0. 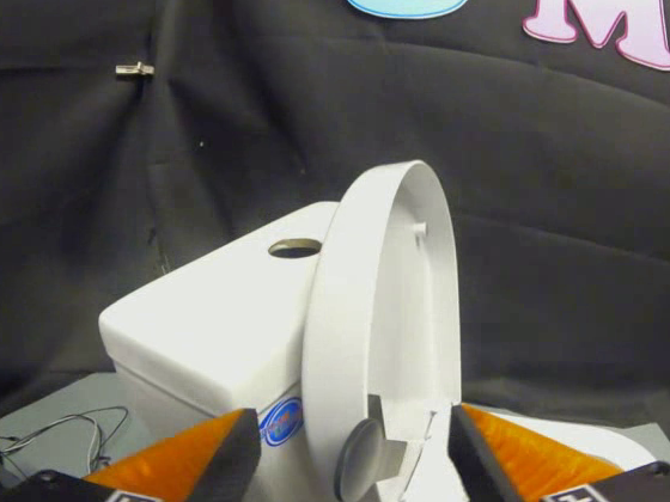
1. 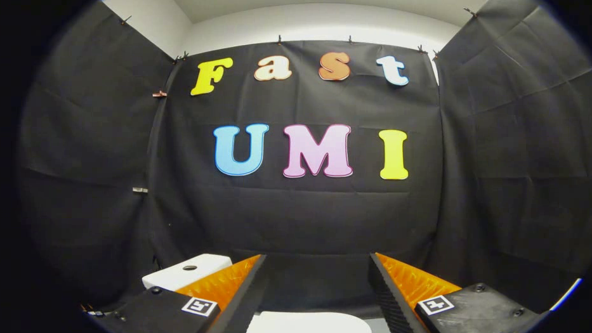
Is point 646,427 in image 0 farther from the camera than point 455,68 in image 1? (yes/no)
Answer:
No
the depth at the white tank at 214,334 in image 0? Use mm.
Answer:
Around 190 mm
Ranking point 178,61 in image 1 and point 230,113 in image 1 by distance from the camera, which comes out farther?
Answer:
Point 178,61 in image 1
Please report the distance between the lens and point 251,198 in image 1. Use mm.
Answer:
Around 1016 mm
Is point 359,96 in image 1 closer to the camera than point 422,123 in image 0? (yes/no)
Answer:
No
